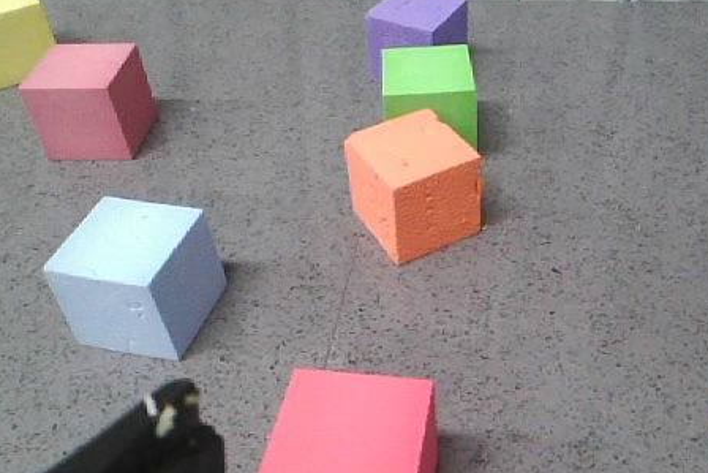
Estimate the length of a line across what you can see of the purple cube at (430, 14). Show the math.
Physical size ≈ 8.2 cm
Edge pixels: (368, 41), (465, 0)
Size in the image = √((465 − 368)² + (41 − 0)²) = 105 px
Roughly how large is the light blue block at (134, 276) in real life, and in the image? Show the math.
Physical size ≈ 9.4 cm
Edge pixels: (46, 264), (223, 289)
Size in the image = √((223 − 46)² + (289 − 264)²) = 179 px
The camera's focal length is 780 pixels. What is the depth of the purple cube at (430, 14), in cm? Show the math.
Distance = focal length × physical size / size in the image = 780 × 8.2 / 105 = 60.9 cm
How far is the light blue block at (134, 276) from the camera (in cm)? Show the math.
Distance = focal length × physical size / size in the image = 780 × 9.4 / 179 = 41.0 cm
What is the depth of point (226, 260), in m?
0.481
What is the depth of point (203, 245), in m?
0.431
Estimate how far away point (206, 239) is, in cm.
43.4
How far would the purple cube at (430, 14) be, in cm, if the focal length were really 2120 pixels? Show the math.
Distance = focal length × physical size / size in the image = 2120 × 8.2 / 105 = 165.6 cm
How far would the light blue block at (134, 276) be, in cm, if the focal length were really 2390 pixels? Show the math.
Distance = focal length × physical size / size in the image = 2390 × 9.4 / 179 = 125.5 cm
